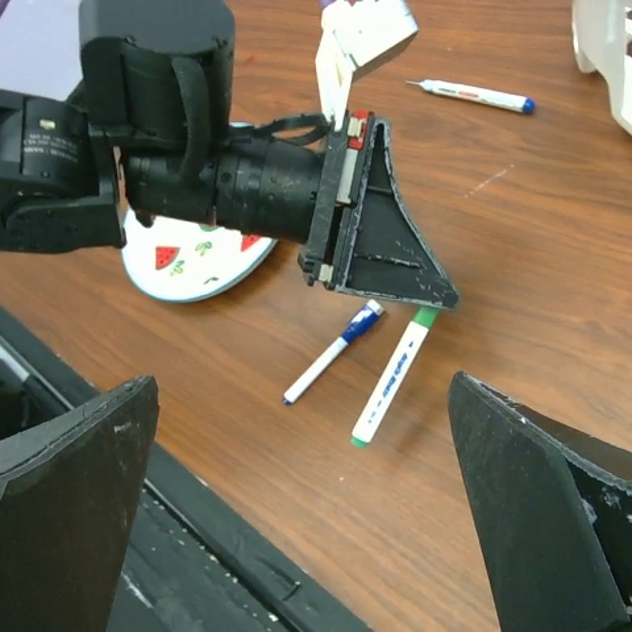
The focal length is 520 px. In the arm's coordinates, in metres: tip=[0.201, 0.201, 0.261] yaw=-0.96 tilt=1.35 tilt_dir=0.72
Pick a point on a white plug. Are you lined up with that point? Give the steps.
White plug: at (366, 33)
Where the gripper would land, going straight down: (456, 493)
Error right in the image ~ 0.014 m, ignoring height (the point only appears left of the landing spot because of the viewpoint)
Error up in the image ~ 0.210 m
Image right, in the arm's axes = (cos(yaw), sin(yaw)) = (cos(-0.96), sin(-0.96)) = (0.574, -0.819)
Image up, in the arm's axes = (-sin(yaw), cos(yaw)) = (0.819, 0.574)
Move = error right * image right + error up * image up = 0.014 * (0.574, -0.819) + 0.210 * (0.819, 0.574) = (0.180, 0.109) m
New position = tip + move = (0.201, 0.201) + (0.180, 0.109) = (0.381, 0.310) m
Distance to move = sqrt(0.180**2 + 0.109**2) = 0.210 m
Lined up (within 0.02 m)? 0.210 >= 0.02, so no
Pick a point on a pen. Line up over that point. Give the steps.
Pen: at (410, 342)
Where the gripper would land, going straight down: (456, 493)
Error right in the image ~ -0.006 m
Error up in the image ~ 0.085 m
Image right, in the arm's axes = (cos(yaw), sin(yaw)) = (cos(-0.96), sin(-0.96)) = (0.574, -0.819)
Image up, in the arm's axes = (-sin(yaw), cos(yaw)) = (0.819, 0.574)
Move = error right * image right + error up * image up = -0.006 * (0.574, -0.819) + 0.085 * (0.819, 0.574) = (0.066, 0.054) m
New position = tip + move = (0.201, 0.201) + (0.066, 0.054) = (0.267, 0.255) m
Distance to move = sqrt(0.066**2 + 0.054**2) = 0.085 m
Lined up to begin with (within 0.02 m)? 0.085 >= 0.02, so no
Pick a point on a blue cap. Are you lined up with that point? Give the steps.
Blue cap: at (366, 316)
Where the gripper would land, going straight down: (456, 493)
Error right in the image ~ -0.052 m
Error up in the image ~ 0.137 m
Image right, in the arm's axes = (cos(yaw), sin(yaw)) = (cos(-0.96), sin(-0.96)) = (0.574, -0.819)
Image up, in the arm's axes = (-sin(yaw), cos(yaw)) = (0.819, 0.574)
Move = error right * image right + error up * image up = -0.052 * (0.574, -0.819) + 0.137 * (0.819, 0.574) = (0.082, 0.121) m
New position = tip + move = (0.201, 0.201) + (0.082, 0.121) = (0.283, 0.322) m
Distance to move = sqrt(0.082**2 + 0.121**2) = 0.146 m
Lined up (within 0.02 m)? 0.146 >= 0.02, so no
